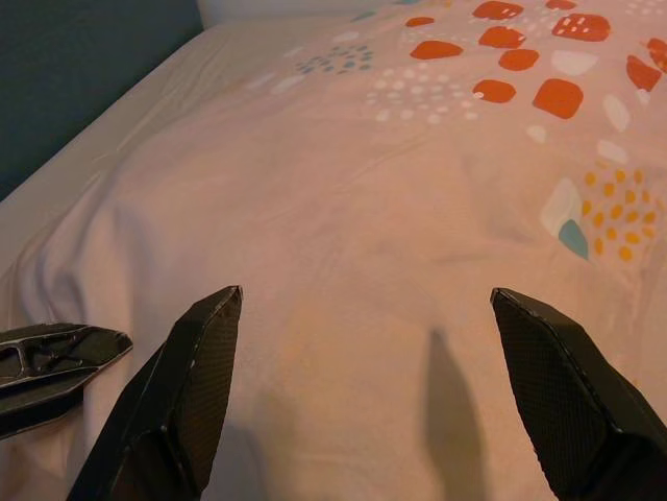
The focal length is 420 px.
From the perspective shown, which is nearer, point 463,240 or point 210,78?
point 463,240

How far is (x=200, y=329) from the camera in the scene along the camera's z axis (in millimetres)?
85

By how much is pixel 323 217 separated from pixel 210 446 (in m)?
0.117

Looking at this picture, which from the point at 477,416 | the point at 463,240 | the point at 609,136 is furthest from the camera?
the point at 609,136

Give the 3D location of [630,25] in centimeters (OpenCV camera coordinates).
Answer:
(20.3, -15.1, 28.6)

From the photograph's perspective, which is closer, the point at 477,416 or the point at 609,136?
the point at 477,416

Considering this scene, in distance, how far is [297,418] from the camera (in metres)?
0.134

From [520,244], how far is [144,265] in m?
0.164

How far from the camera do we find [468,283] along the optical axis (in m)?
0.163

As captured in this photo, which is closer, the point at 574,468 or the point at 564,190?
the point at 574,468

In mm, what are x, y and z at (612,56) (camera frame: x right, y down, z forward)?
(174, -118, 260)

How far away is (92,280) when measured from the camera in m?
0.199

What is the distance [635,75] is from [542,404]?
0.851ft

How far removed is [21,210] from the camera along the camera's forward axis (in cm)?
48.1

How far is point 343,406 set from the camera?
0.135 meters

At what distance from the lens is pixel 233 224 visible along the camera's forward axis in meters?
0.190

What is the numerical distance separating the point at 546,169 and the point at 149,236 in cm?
19.2

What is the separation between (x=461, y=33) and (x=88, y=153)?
49.8cm

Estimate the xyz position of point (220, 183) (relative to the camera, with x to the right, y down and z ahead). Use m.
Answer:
(-0.056, -0.033, 0.213)

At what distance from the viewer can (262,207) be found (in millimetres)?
194

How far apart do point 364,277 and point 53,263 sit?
0.559 ft

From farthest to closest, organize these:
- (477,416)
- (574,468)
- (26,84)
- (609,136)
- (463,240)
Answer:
(26,84)
(609,136)
(463,240)
(477,416)
(574,468)

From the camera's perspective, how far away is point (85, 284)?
0.653ft
